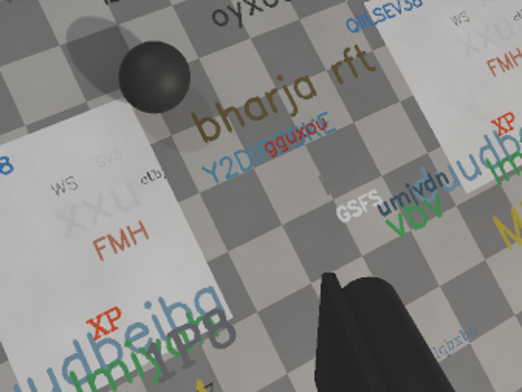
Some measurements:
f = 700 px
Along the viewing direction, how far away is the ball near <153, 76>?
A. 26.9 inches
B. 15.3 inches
B. 15.3 inches
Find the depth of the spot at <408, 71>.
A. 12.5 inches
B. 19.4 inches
B. 19.4 inches
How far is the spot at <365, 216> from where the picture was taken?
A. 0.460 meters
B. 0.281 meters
A. 0.460 meters
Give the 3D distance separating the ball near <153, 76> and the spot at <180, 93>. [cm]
2.0 centimeters
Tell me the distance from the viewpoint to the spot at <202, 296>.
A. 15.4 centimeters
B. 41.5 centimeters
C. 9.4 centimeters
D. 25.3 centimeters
B. 41.5 centimeters
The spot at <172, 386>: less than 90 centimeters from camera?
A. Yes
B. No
A. Yes
